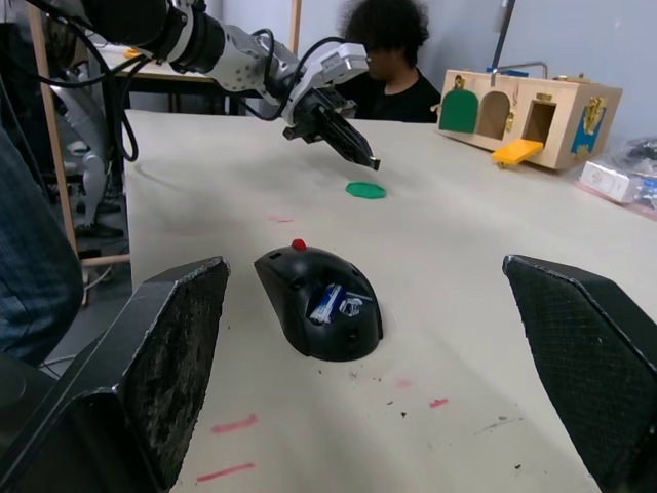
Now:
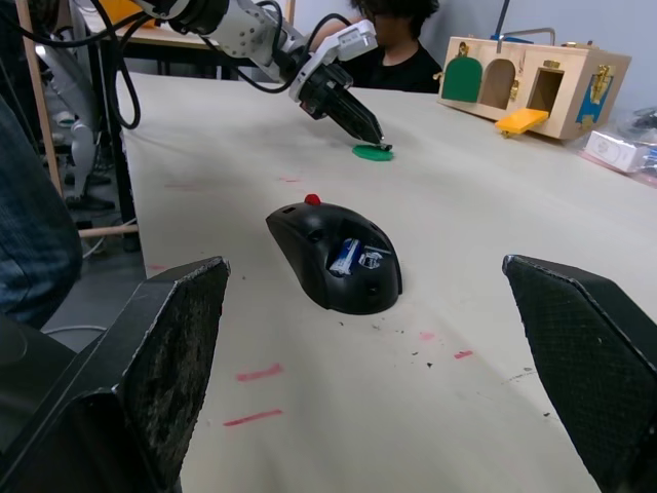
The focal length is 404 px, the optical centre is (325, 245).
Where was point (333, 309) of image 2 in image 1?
[312, 356]
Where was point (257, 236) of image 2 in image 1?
[245, 281]
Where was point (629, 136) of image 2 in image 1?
[623, 166]
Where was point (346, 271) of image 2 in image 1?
[325, 319]
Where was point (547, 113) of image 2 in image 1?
[542, 144]
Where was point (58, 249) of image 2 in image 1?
[59, 283]
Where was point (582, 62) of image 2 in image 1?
[574, 95]
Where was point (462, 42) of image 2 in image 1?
[458, 75]
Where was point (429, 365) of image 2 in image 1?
[403, 414]
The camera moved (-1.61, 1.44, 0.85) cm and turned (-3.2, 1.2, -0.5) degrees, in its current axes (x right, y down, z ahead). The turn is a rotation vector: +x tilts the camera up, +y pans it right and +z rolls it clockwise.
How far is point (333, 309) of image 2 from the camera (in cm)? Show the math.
In image 1: (312, 356)
Lens distortion: small
With the camera's turn undone = (312, 356) rotated by (3.2, -1.2, 0.5) degrees = (303, 332)
Shift in x = 303 - 333 = -30 px
Pixels from centre = 303 - 325 = -22 px
Depth = (focal length * move right - pixels from centre * move ahead) / shift = (404 * (-1.61) - (-22) * 0.85) / (-30) = (-650.44 - (-18.7)) / (-30) = -631.74 / (-30) = 21.1 cm
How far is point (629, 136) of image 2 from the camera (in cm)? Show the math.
In image 1: (623, 166)
Lens distortion: too large to triangulate
Estimated depth: about 59.1 cm
